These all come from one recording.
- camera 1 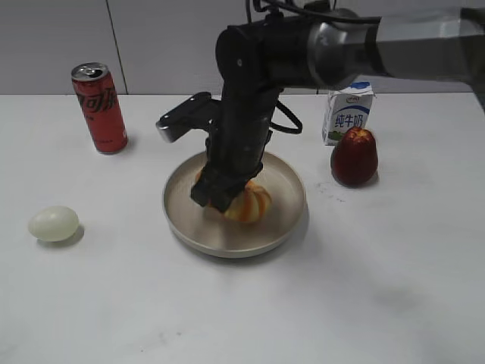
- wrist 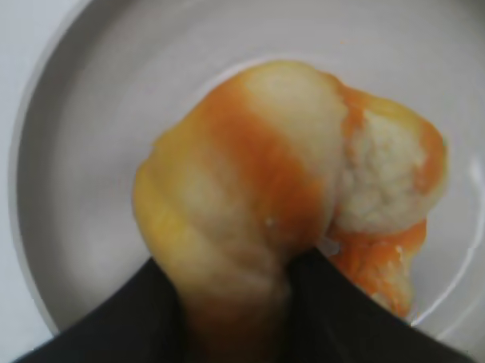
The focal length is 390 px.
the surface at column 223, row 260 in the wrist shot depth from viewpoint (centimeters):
8
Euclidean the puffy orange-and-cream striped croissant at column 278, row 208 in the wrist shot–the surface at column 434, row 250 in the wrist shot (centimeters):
8
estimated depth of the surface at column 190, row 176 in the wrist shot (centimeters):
8
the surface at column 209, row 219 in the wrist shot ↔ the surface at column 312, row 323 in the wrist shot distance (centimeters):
3
